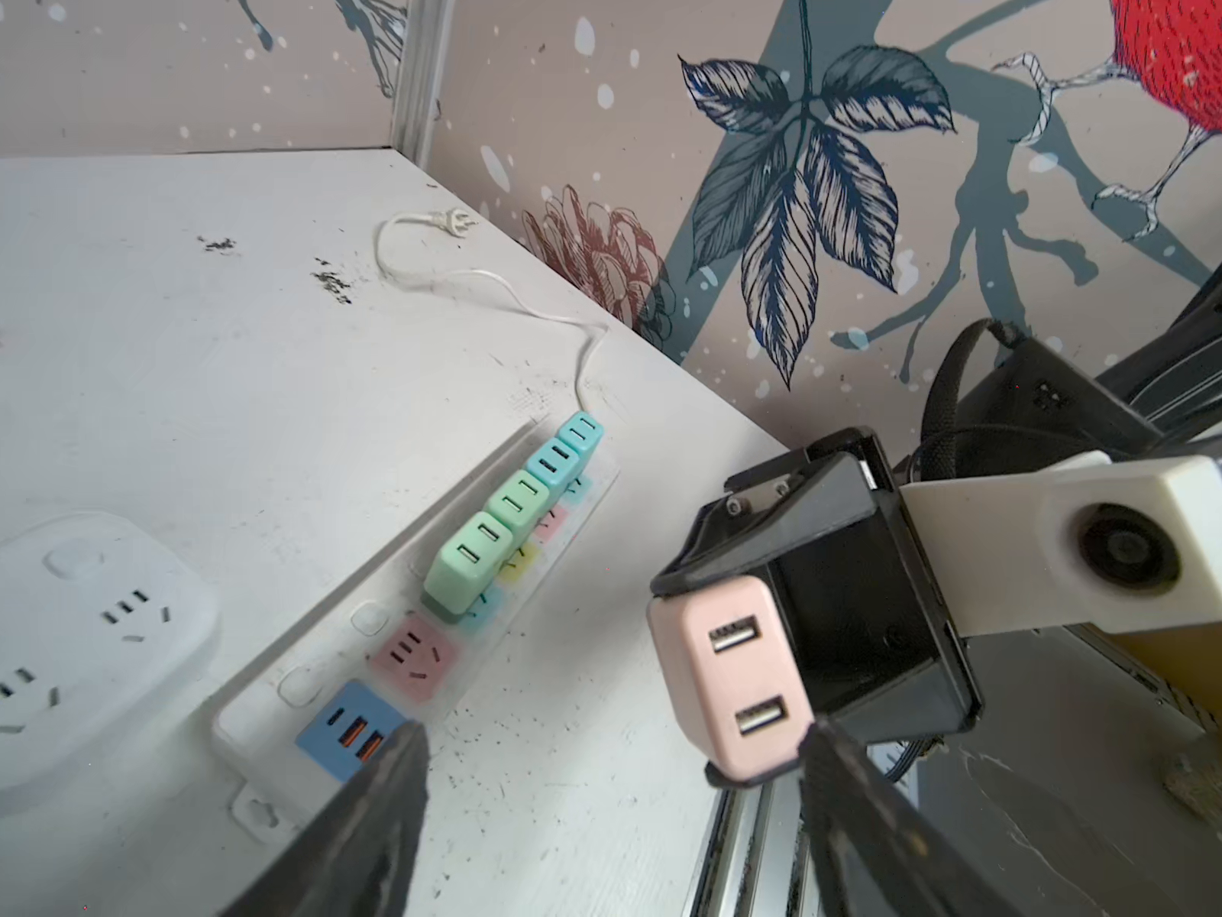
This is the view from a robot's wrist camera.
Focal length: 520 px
Prompt: In the camera image, which way should you move to go from the teal plug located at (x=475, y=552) toward the power strip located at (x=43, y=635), left or right?
A) right
B) left
Response: B) left

Prompt: A curtain drawn sideways across the camera's view hides the teal plug sooner than the power strip. Was it drawn from the left or right?
A) left
B) right
Response: B) right

